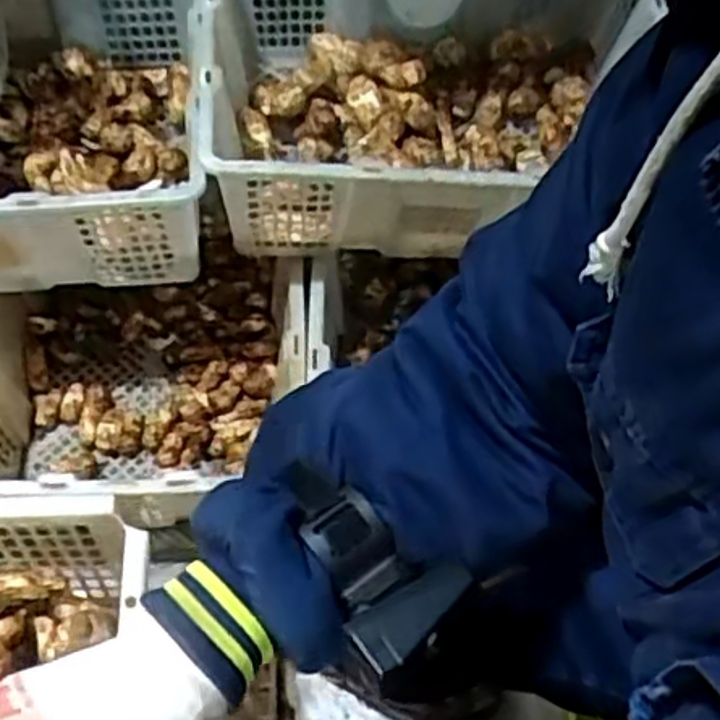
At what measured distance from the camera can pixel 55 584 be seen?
0.651 m

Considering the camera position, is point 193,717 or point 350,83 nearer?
point 193,717

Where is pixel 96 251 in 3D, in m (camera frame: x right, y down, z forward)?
(-0.262, -0.108, 0.903)

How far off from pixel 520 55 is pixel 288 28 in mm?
271

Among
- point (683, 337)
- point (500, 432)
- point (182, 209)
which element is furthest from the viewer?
point (182, 209)

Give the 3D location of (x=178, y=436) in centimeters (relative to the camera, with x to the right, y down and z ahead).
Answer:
(-20.4, 8.6, 102.3)

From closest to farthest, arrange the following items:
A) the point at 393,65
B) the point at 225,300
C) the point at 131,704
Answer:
the point at 131,704
the point at 393,65
the point at 225,300

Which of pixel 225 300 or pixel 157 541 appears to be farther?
pixel 225 300

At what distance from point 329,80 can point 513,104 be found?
0.209m

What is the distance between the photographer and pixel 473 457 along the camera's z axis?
0.425 m

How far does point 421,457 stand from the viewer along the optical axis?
0.424 metres

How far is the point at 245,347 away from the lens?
3.554ft

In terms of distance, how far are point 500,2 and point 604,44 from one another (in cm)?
13.3

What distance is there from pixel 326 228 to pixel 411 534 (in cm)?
54.5

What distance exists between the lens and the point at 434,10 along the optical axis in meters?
1.032

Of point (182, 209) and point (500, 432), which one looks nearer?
point (500, 432)

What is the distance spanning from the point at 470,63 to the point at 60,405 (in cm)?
61.4

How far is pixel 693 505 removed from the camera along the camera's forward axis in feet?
1.023

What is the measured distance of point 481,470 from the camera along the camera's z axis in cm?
42.5

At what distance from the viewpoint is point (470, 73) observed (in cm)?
105.6

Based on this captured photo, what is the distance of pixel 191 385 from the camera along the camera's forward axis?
41.76 inches

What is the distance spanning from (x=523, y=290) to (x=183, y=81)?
78.1 centimetres

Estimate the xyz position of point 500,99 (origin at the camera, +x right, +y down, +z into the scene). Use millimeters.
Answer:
(158, -292, 1036)
